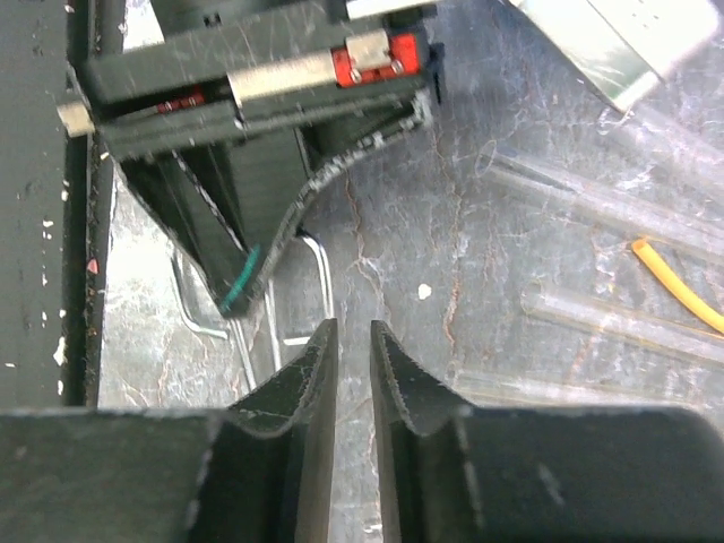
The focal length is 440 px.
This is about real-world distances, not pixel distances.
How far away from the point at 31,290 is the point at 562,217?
0.255m

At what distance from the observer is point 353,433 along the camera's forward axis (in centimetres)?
23.0

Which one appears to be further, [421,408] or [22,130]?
[22,130]

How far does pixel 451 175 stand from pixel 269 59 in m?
0.128

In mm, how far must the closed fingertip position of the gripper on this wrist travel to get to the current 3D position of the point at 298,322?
73

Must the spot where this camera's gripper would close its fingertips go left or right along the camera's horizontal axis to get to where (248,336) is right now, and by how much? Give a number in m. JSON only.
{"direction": "left", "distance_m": 0.052}

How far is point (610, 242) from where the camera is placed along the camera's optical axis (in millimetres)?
229

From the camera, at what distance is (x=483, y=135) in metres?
0.211

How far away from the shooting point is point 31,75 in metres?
0.183

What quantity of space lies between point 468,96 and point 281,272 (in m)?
0.121

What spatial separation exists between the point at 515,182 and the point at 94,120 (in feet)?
0.585

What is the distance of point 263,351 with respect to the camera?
0.217m

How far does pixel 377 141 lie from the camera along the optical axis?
0.114 m

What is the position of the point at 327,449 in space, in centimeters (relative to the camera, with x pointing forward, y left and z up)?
(9.6, 0.7, -3.9)

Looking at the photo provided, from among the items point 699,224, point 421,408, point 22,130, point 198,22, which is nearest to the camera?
point 421,408

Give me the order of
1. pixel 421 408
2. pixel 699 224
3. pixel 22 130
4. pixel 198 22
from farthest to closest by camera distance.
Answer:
1. pixel 699 224
2. pixel 22 130
3. pixel 198 22
4. pixel 421 408

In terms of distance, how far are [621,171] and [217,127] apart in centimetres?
20.0

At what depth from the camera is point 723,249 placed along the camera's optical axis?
23.7cm

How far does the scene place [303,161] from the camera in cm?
13.2

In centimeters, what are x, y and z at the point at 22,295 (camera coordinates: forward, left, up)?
(19.8, 15.3, -1.1)

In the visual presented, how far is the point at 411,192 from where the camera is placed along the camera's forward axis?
0.696ft

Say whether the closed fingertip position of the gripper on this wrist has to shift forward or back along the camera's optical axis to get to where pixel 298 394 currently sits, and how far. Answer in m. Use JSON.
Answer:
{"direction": "back", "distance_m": 0.062}

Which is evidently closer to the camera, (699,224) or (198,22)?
(198,22)

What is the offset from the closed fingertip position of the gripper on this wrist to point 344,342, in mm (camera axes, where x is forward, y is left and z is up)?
(72, 6, -14)

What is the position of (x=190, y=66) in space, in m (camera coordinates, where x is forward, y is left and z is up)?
(0.107, 0.041, 0.050)

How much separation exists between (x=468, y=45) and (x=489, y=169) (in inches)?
2.25
